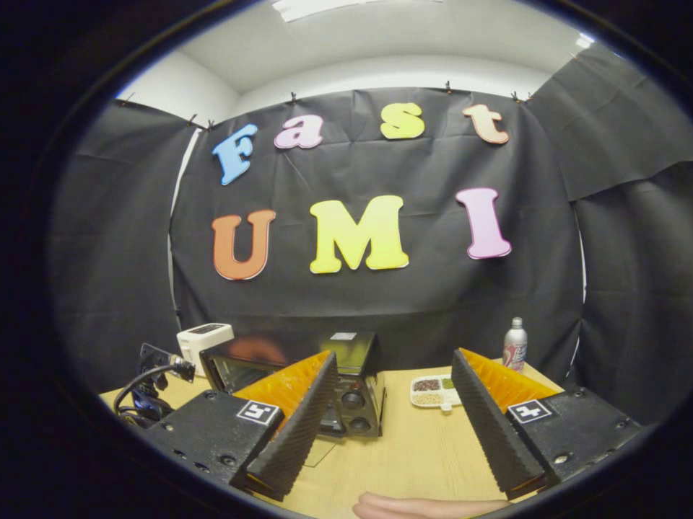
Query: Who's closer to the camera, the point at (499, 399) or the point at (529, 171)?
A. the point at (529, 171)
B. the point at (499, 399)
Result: B
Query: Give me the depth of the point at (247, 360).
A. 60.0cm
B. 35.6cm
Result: B
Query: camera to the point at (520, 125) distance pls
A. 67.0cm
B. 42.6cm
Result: A
